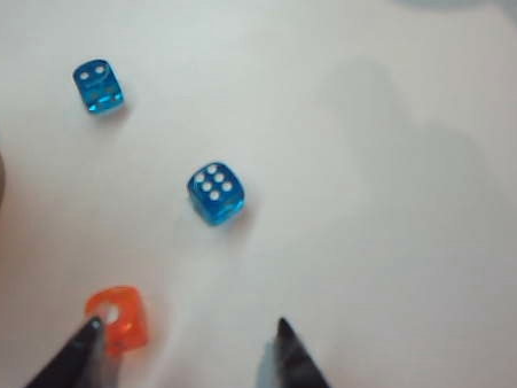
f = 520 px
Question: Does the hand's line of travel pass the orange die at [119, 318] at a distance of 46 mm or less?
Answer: yes

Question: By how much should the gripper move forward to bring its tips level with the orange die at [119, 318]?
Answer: About 1.6 cm along the axis.

